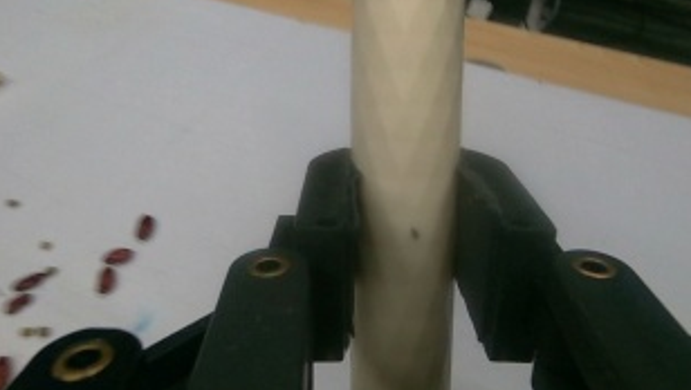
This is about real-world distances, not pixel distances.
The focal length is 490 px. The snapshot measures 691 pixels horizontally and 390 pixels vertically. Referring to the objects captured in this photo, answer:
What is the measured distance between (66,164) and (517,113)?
11.58 inches

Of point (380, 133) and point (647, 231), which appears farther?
point (647, 231)

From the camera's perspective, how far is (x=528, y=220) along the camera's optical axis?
7.5cm

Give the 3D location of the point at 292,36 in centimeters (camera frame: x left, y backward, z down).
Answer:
(4.3, -39.6, -13.0)

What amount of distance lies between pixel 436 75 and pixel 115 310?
21.5cm

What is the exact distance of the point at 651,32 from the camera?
5.176ft

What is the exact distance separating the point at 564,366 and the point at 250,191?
23.8 centimetres

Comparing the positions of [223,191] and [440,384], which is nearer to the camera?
[440,384]

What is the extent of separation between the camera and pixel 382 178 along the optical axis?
3.57 inches

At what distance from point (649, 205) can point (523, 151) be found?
2.98 inches

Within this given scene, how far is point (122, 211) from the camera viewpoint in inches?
11.14

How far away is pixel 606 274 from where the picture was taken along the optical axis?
0.069m

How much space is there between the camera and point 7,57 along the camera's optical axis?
0.395m

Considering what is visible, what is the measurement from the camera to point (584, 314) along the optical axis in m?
0.061

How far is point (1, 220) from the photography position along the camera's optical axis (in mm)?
282

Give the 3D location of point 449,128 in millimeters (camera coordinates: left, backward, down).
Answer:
(-20, -91, -12)

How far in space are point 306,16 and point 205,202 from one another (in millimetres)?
241

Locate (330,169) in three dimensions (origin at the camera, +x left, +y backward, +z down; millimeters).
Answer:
(3, -96, -5)

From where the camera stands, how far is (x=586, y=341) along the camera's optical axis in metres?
0.060

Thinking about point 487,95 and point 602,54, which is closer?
point 487,95

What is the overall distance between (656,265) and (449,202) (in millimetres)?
210

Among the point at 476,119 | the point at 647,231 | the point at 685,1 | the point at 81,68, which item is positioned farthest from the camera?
the point at 685,1

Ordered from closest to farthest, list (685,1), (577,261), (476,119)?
1. (577,261)
2. (476,119)
3. (685,1)
